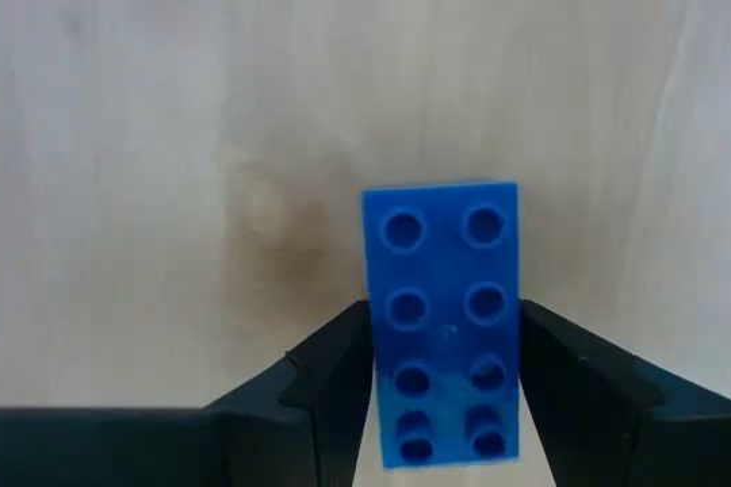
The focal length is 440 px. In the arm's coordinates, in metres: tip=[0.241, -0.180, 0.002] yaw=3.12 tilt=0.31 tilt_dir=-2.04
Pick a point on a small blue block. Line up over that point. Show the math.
Small blue block: at (440, 229)
Where the gripper would land: (438, 324)
Error right in the image ~ -0.004 m
Error up in the image ~ 0.024 m
Image right, in the arm's axes = (cos(yaw), sin(yaw)) = (cos(3.12), sin(3.12)) = (-1.000, 0.022)
Image up, in the arm's axes = (-sin(yaw), cos(yaw)) = (-0.022, -1.000)
Move = error right * image right + error up * image up = -0.004 * (-1.000, 0.022) + 0.024 * (-0.022, -1.000) = (0.003, -0.024) m
Target = tip + move = (0.241, -0.180) + (0.003, -0.024) = (0.244, -0.204) m
Length of the move = sqrt(0.003**2 + (-0.024)**2) = 0.024 m
Lined up before the move (within 0.02 m)? 0.024 >= 0.02, so no
